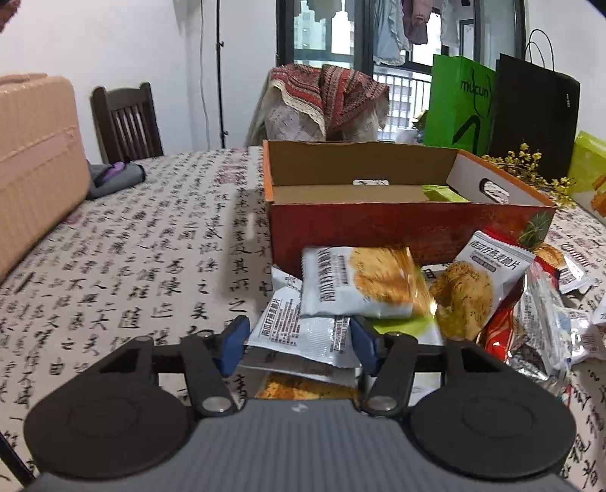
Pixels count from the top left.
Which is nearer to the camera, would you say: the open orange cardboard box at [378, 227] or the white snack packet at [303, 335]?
white snack packet

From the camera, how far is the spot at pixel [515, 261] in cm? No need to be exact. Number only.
15

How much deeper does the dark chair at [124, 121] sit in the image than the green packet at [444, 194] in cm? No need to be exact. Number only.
39

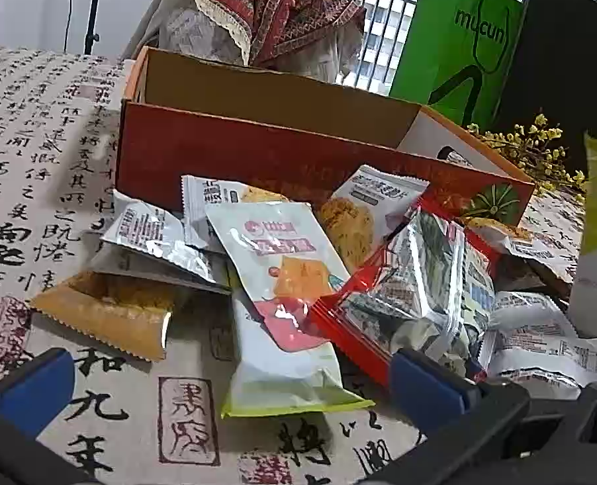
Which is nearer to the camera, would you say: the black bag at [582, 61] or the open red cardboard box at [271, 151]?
open red cardboard box

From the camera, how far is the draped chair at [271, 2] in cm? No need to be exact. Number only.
116

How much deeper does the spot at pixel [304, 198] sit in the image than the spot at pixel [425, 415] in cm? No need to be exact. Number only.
22

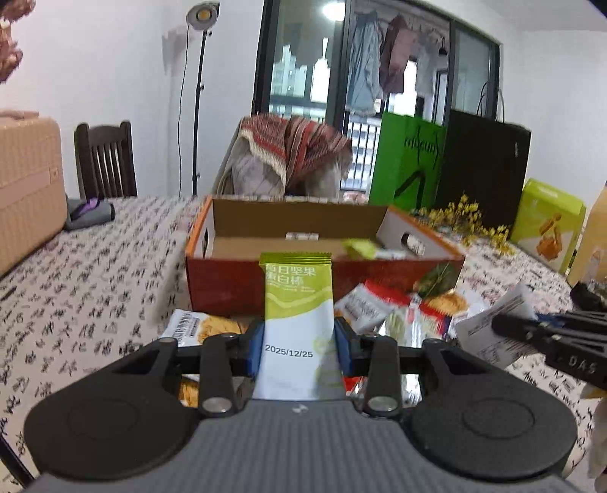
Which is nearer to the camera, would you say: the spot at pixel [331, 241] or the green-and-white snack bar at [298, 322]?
green-and-white snack bar at [298, 322]

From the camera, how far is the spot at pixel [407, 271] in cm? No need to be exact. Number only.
30

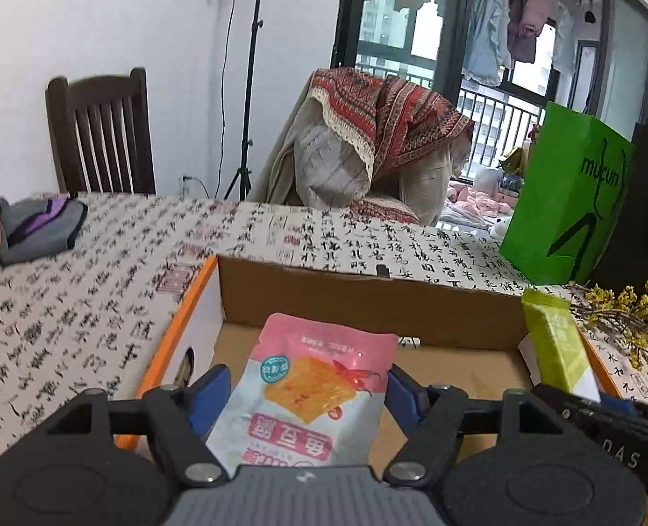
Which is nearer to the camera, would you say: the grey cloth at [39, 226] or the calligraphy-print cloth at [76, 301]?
calligraphy-print cloth

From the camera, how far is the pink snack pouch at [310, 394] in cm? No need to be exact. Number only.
13

